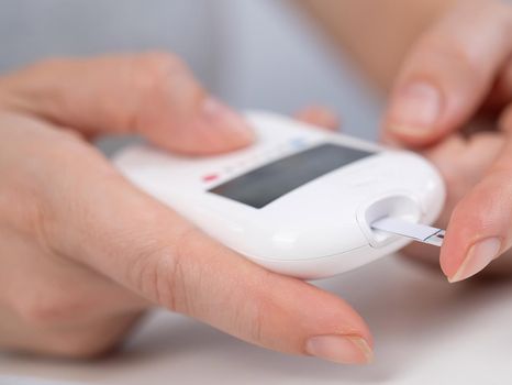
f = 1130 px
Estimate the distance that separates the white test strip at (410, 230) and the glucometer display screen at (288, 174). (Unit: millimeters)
Approximately 38 mm
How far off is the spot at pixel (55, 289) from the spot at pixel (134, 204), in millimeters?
Approximately 33 mm
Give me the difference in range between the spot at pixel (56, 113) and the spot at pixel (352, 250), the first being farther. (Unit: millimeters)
Approximately 62 mm
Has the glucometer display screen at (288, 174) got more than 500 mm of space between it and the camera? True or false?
False
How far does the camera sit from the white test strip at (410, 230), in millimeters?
Approximately 240 mm
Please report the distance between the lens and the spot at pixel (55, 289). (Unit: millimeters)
Approximately 269 mm
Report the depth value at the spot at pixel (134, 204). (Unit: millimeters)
Approximately 254 mm
